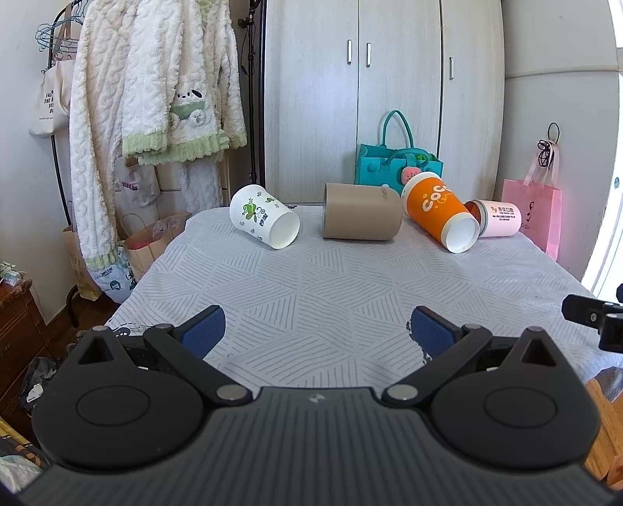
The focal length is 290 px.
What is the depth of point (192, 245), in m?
0.37
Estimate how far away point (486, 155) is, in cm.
110.5
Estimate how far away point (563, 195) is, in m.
0.72
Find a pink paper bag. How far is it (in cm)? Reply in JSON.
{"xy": [539, 201], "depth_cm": 79.0}
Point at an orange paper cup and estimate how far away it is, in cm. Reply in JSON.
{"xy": [429, 202], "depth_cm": 40.8}
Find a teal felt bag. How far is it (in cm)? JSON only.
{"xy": [379, 164], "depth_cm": 89.1}
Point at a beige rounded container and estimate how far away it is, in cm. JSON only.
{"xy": [358, 211], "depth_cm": 37.0}
